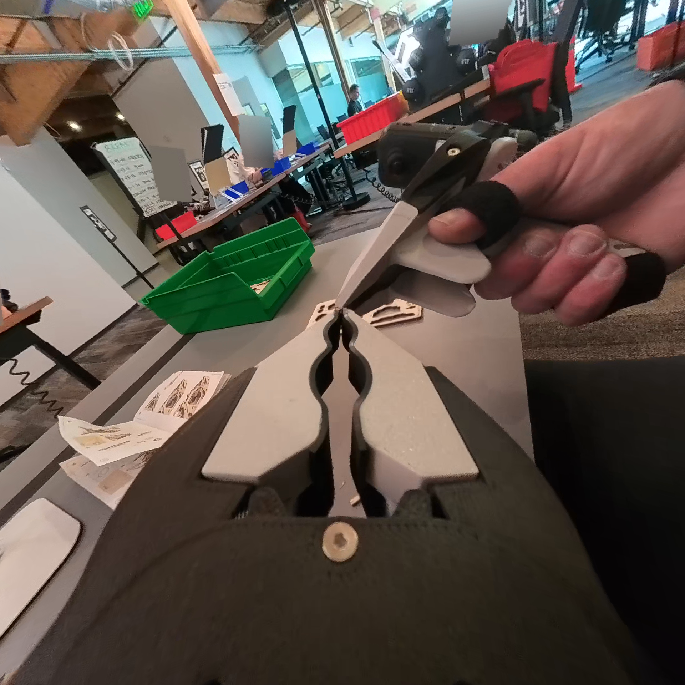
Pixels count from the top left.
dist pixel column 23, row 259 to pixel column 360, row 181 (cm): 439.4
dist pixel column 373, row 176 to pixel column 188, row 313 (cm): 445.9
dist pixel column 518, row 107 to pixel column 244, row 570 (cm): 209.1
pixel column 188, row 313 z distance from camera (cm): 54.6
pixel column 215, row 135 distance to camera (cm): 227.4
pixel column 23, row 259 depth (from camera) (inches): 132.0
